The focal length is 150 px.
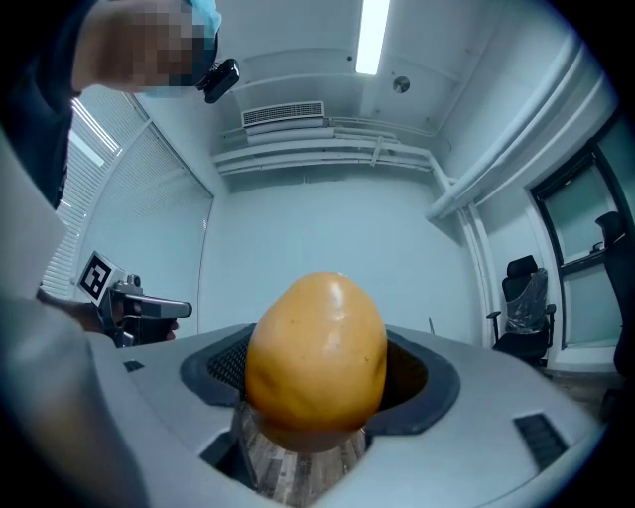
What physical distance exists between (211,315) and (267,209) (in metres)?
1.42

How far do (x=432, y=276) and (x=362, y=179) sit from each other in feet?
5.34

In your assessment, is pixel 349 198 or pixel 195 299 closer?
pixel 195 299

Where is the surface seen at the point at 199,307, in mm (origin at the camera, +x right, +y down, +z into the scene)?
(-1161, 554, 1210)

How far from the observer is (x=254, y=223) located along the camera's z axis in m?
1.80

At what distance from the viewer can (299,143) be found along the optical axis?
4.950 feet

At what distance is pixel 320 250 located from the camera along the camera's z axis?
168.4cm

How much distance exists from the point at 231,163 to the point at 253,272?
1.43 metres

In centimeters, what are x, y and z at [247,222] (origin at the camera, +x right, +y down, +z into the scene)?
(-89.5, -36.8, 180.8)

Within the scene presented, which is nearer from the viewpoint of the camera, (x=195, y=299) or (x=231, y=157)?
(x=195, y=299)

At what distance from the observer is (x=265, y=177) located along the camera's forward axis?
2.05 metres

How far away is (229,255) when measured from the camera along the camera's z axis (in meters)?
1.67

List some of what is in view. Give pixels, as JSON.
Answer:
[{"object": "food", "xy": [315, 362]}]

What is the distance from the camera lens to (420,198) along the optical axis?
1.92 meters

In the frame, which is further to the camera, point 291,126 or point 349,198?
point 349,198

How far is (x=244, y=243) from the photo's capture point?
1720 millimetres

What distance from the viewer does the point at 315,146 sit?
1550mm

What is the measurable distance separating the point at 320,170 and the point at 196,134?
168.7 cm
